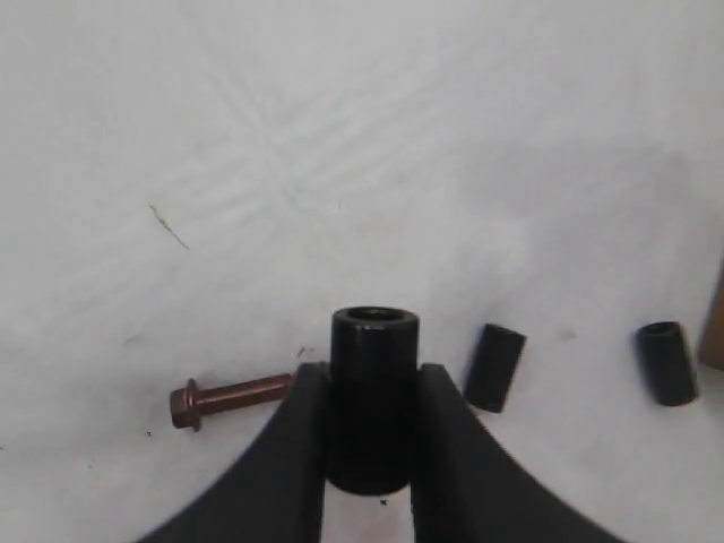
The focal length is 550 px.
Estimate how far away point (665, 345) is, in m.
0.252
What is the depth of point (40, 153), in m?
0.219
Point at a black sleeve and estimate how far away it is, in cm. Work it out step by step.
Position in the image: (373, 396)
Edge pixels: (370, 496), (376, 307)
Size in pixels = √((376 - 370)² + (496 - 307)²) = 189 px
Real size ≈ 3.6 cm
Distance = focal length · real size / size in pixels = 550 · 3.6 / 189 = 10.5 cm
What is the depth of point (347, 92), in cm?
23.3
